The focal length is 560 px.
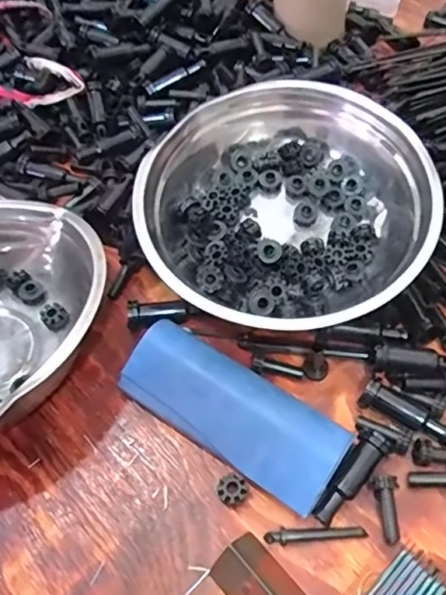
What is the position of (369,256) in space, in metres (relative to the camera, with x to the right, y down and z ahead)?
(0.116, -0.033, 0.436)

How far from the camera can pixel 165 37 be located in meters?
0.604

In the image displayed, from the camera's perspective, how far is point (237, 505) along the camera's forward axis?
0.369 m

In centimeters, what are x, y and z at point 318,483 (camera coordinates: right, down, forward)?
(6.0, 11.6, 34.9)

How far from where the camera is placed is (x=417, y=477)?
0.364 m

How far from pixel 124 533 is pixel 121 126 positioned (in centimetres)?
37.0

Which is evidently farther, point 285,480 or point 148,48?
point 148,48

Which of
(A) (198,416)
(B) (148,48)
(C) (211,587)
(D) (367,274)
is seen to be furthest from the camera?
(B) (148,48)

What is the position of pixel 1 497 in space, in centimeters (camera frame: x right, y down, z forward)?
(-14.8, 13.4, 38.7)

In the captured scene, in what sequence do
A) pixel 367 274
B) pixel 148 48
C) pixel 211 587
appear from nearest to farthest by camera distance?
1. pixel 211 587
2. pixel 367 274
3. pixel 148 48

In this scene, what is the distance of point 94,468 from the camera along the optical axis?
392mm

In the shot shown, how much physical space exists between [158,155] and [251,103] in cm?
8.8

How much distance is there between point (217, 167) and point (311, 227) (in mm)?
97

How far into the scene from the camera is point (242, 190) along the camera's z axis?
47.3cm

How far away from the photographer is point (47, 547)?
0.367 metres

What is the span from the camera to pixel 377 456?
36.4cm

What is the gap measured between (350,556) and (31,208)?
34.5 centimetres

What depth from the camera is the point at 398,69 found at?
1.944 feet

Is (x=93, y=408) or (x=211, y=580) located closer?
(x=211, y=580)

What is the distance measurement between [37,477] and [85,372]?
0.080 meters

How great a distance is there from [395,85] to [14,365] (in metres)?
0.457

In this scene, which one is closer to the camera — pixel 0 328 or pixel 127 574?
pixel 127 574

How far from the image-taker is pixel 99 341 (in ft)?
1.453
